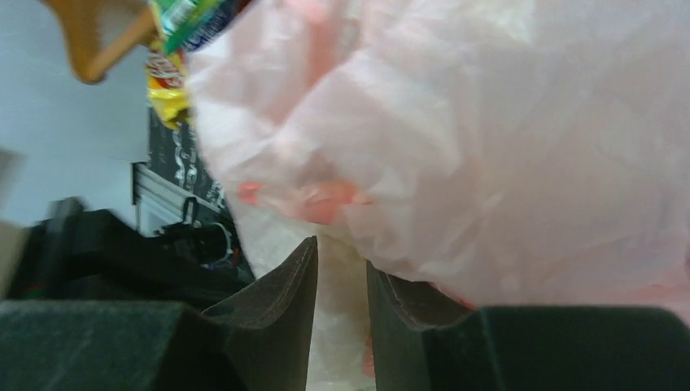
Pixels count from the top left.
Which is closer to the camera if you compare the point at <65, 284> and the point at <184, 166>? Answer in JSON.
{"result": "point at <65, 284>"}
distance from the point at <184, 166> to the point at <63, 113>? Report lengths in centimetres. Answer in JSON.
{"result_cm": 22.4}
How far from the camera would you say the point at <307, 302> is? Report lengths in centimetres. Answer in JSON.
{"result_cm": 10.9}
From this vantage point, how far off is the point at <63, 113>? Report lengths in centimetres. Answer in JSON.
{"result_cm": 62.1}
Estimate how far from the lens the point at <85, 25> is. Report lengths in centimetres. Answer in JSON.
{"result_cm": 45.9}
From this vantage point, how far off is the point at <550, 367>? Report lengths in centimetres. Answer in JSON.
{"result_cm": 3.0}
